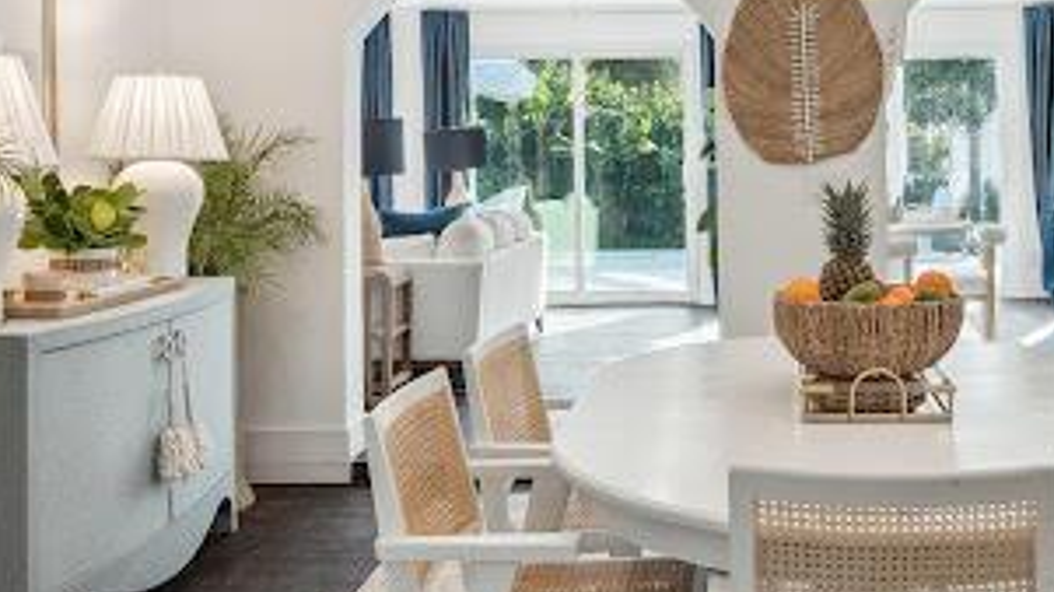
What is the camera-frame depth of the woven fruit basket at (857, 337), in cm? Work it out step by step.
Edge pixels: (774, 333), (960, 333)
Actual size parallel to the image plane ≈ 33.8 cm
Size in pixels = 960 - 774 = 186 px
Focal length ≈ 1270 px
Distance = focal length · actual size / size in pixels = 1270 · 33.8 / 186 = 230.8 cm
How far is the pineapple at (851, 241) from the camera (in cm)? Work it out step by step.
Edge pixels: (843, 180), (849, 294)
Actual size parallel to the image plane ≈ 22.4 cm
Size in pixels = √((849 - 843)² + (294 - 180)²) = 114 px
Distance = focal length · actual size / size in pixels = 1270 · 22.4 / 114 = 249.5 cm
